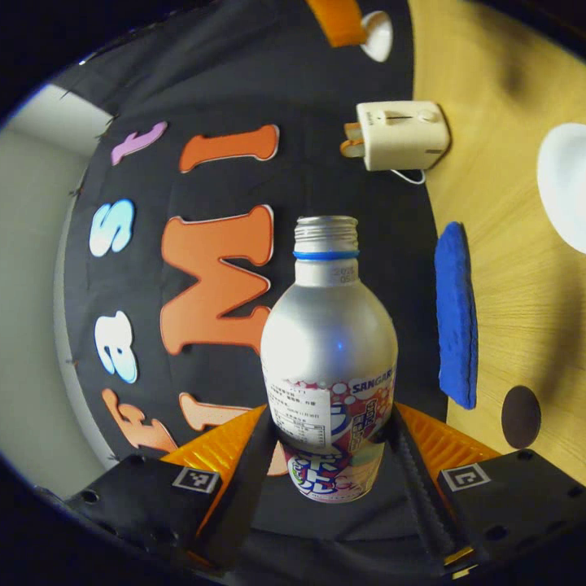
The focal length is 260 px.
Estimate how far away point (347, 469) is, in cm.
10.5
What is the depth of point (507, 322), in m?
0.28
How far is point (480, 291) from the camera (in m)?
0.37
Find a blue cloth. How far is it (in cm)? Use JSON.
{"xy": [454, 295], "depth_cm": 43.7}
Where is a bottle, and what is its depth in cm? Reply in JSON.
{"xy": [328, 334], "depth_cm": 9.4}
